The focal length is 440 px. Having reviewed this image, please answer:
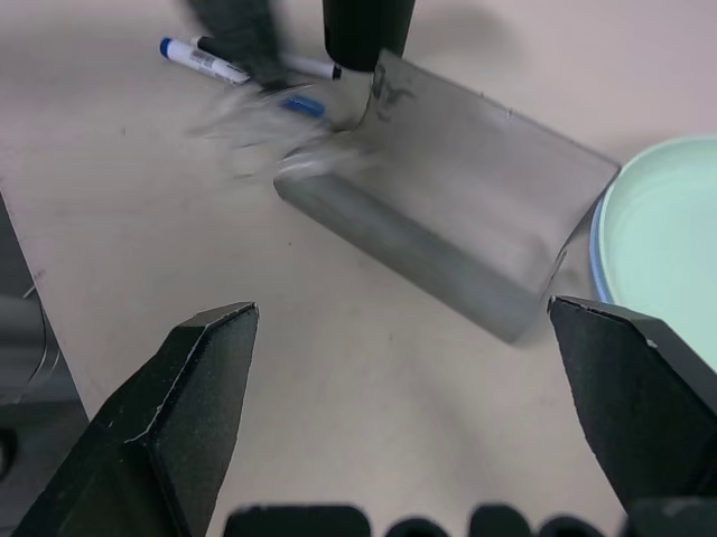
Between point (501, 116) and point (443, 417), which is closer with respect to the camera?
point (443, 417)

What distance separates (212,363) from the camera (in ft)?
0.25

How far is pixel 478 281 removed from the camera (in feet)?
0.71

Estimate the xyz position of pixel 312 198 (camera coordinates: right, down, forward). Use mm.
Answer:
(-21, -36, 228)

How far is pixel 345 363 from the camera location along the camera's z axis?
200mm

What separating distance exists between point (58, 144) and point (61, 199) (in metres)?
0.04

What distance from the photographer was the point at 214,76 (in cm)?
27.3

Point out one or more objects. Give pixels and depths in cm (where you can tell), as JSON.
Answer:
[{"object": "grey case", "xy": [448, 229], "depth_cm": 23.0}, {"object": "black cup", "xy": [369, 27]}]

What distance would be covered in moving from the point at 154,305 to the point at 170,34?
201 mm

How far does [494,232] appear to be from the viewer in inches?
9.08

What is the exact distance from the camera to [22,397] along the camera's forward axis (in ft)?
1.23

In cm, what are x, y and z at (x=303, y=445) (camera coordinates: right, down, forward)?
(-2.1, 7.5, 18.4)

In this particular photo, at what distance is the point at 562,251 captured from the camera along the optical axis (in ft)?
0.74

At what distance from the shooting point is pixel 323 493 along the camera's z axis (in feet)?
0.57

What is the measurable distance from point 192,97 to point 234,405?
9.37 inches

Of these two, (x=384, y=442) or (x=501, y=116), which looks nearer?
(x=384, y=442)

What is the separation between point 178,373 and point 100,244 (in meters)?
0.19

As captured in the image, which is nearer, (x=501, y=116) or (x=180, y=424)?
(x=180, y=424)
